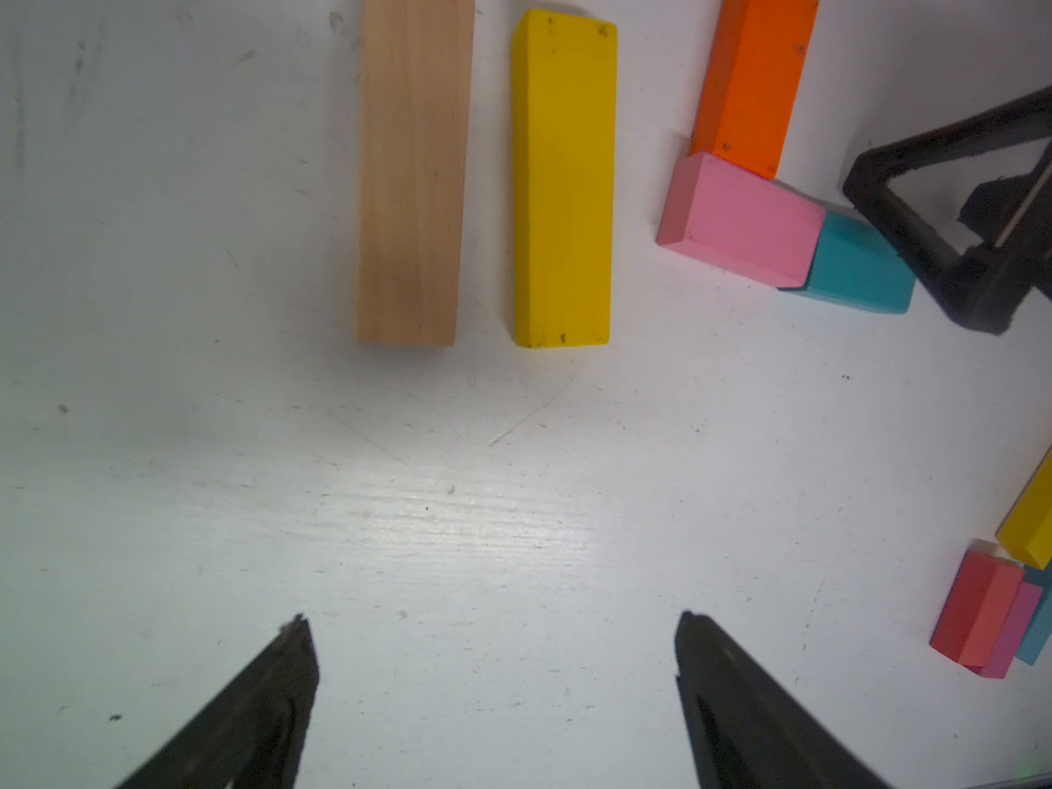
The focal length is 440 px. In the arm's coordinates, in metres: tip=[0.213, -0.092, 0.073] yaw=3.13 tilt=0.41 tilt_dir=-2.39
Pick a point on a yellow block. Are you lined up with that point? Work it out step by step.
Yellow block: at (563, 177)
Spot straight below the gripper: (451, 508)
Gap right in the picture ≈ 0.035 m
Gap up in the picture ≈ 0.101 m
Picture right, in the arm's axes = (cos(yaw), sin(yaw)) = (cos(3.13), sin(3.13)) = (-1.000, 0.012)
Picture up, in the arm's axes = (-sin(yaw), cos(yaw)) = (-0.012, -1.000)
Move = gap right × picture right + gap up × picture up = 0.035 × (-1.000, 0.012) + 0.101 × (-0.012, -1.000) = (-0.036, -0.101) m
Goal = tip + move = (0.213, -0.092) + (-0.036, -0.101) = (0.177, -0.193) m
Length of the move = √((-0.036)² + (-0.101)²) = 0.107 m
Lined up (within 0.02 m)? 0.107 ≥ 0.02, so no
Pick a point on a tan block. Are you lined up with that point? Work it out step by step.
Tan block: at (413, 170)
Spot straight below the gripper: (451, 508)
Gap right in the picture ≈ -0.009 m
Gap up in the picture ≈ 0.101 m
Picture right, in the arm's axes = (cos(yaw), sin(yaw)) = (cos(3.13), sin(3.13)) = (-1.000, 0.012)
Picture up, in the arm's axes = (-sin(yaw), cos(yaw)) = (-0.012, -1.000)
Move = gap right × picture right + gap up × picture up = -0.009 × (-1.000, 0.012) + 0.101 × (-0.012, -1.000) = (0.008, -0.101) m
Goal = tip + move = (0.213, -0.092) + (0.008, -0.101) = (0.221, -0.193) m
Length of the move = √(0.008² + (-0.101)²) = 0.101 m
Lined up (within 0.02 m)? 0.101 ≥ 0.02, so no
